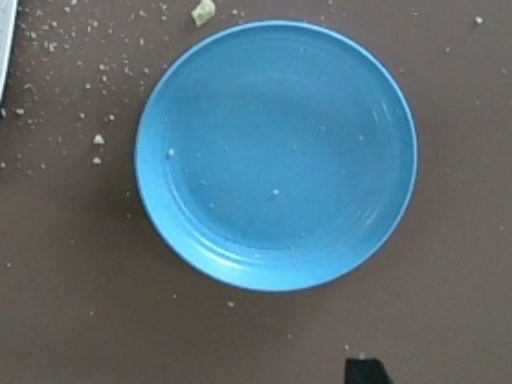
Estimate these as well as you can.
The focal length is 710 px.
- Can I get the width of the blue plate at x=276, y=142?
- 7.7 inches.
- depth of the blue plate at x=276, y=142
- 20.4 inches.
